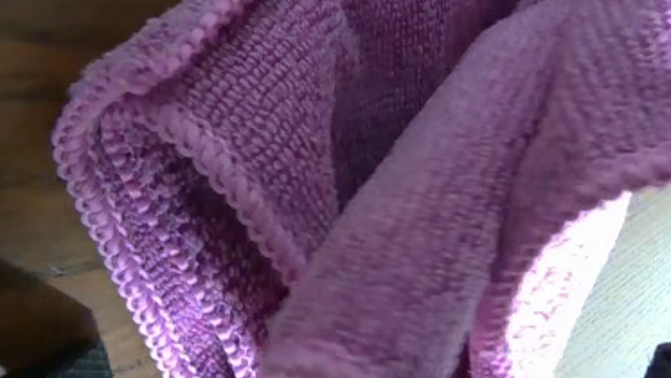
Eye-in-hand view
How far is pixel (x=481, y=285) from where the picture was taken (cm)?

7.7

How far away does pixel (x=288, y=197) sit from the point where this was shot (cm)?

8.4

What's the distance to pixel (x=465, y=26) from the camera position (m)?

0.116

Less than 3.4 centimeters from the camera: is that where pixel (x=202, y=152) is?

No.

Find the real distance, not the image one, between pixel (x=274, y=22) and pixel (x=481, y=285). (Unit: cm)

4.8

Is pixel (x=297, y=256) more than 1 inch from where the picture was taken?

Yes.

